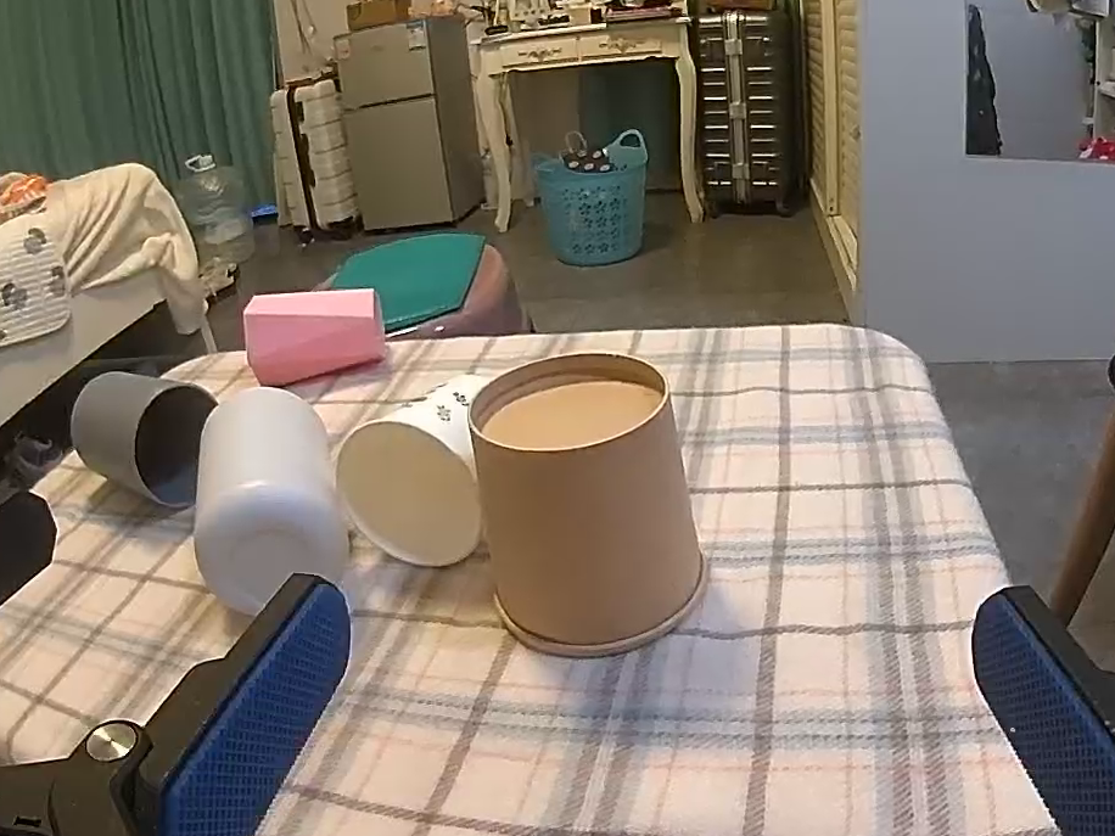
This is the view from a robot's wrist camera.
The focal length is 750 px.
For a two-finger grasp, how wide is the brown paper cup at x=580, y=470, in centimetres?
7.6 centimetres
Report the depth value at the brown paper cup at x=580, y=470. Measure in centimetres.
24.0 centimetres or so.
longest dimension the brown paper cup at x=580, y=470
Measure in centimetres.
That's around 11.8 centimetres.
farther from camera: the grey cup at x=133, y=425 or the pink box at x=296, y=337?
The pink box is further away.
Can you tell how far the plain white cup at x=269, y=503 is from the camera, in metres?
About 0.266 metres from the camera.
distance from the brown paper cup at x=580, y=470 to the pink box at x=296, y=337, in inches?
roughly 13.3 inches
